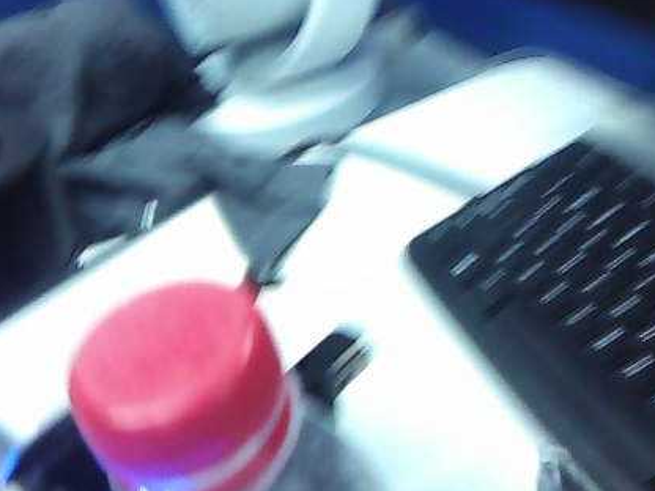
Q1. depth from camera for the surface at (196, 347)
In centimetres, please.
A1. I'd say 11.0 cm.

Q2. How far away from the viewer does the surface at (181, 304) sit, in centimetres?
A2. It's roughly 11.8 cm from the lens.

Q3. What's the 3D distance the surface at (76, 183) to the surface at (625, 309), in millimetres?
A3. Around 355 mm, point to point.

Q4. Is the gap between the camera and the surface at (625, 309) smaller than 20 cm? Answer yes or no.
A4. No.

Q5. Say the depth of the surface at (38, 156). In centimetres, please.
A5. Looks like 24.0 cm.

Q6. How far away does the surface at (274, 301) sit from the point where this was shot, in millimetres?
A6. It's about 426 mm away.

